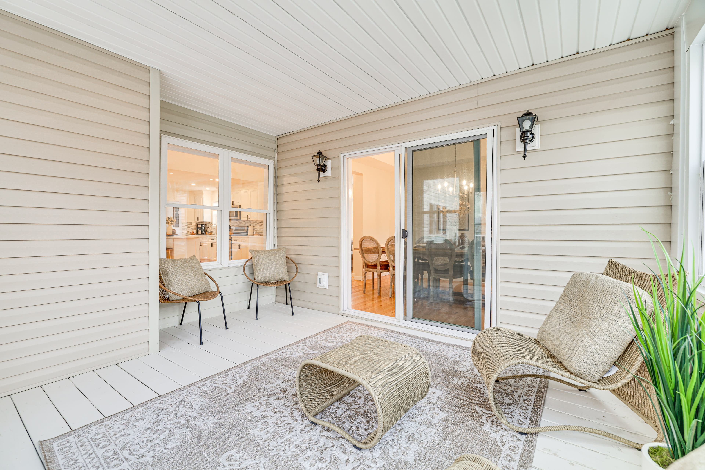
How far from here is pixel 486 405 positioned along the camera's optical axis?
1.98 meters

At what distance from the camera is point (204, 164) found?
4023 millimetres

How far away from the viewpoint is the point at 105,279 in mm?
2631

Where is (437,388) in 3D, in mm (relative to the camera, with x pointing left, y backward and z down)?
(-604, -2209, 1087)

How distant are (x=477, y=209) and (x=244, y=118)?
3.14 meters

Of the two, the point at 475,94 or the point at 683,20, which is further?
the point at 475,94

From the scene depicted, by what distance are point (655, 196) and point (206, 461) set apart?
3.43 m

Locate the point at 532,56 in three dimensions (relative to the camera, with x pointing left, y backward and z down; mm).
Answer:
(-1529, -2662, -1523)

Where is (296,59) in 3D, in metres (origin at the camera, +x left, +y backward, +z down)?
(0.49, -2.73, -1.53)

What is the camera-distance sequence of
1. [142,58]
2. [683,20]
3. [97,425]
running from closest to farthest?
[97,425] → [683,20] → [142,58]

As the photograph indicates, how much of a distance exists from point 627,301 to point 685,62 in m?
1.78

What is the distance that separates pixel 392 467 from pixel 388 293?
411 centimetres

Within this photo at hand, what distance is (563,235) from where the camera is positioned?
271cm

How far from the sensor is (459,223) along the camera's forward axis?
3307 millimetres

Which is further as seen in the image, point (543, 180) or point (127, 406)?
point (543, 180)

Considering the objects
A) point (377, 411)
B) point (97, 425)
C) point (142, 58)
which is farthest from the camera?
point (142, 58)

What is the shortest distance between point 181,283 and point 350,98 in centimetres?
272

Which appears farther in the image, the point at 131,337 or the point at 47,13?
the point at 131,337

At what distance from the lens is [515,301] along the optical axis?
295 cm

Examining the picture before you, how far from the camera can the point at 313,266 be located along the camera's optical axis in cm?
445

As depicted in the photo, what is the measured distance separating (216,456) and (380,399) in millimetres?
873

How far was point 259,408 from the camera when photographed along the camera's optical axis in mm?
1980

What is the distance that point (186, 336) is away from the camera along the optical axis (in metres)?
3.33
